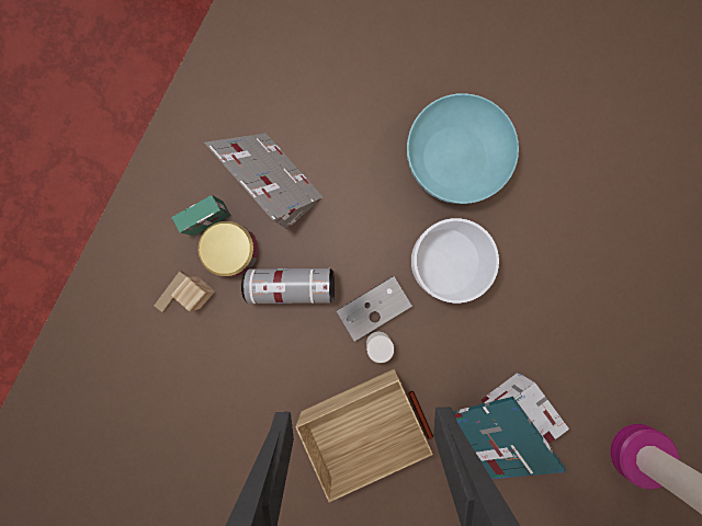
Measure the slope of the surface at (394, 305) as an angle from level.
0°

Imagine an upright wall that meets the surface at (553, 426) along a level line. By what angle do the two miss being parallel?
90°

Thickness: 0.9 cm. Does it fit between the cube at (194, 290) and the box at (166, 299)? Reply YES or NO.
NO

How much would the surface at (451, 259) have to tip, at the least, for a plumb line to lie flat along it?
90°

